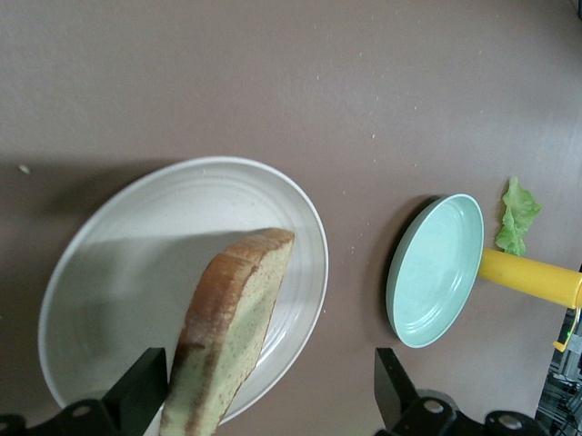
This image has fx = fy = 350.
To place the plate near <437, 254> at the bread, which direction across the image would it travel, left or right? Format: JSON
=> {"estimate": "left"}
Answer farther or closer: relative to the camera, which way must the bread move to reach the plate near <437, 254>? Format: JSON
=> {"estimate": "farther"}
